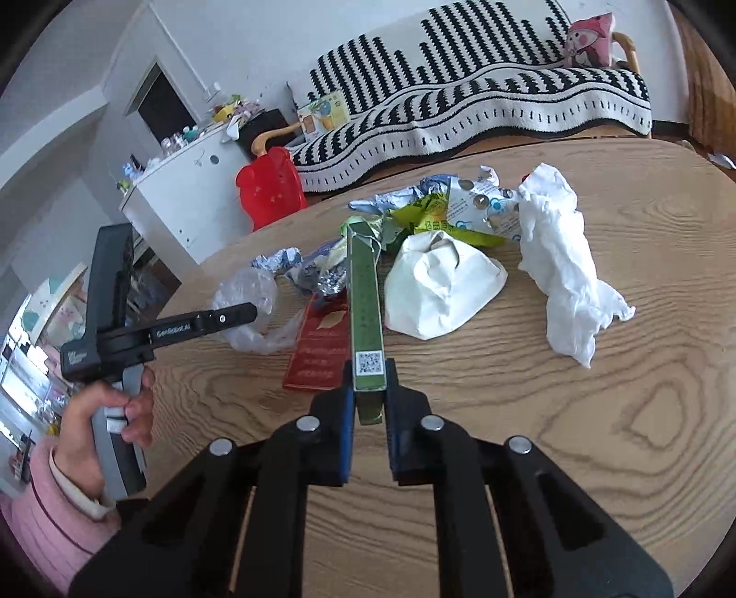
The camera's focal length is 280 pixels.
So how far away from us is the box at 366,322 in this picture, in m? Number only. 0.112
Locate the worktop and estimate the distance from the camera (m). 574,413, 0.109 metres
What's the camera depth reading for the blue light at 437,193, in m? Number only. can't see any blue light
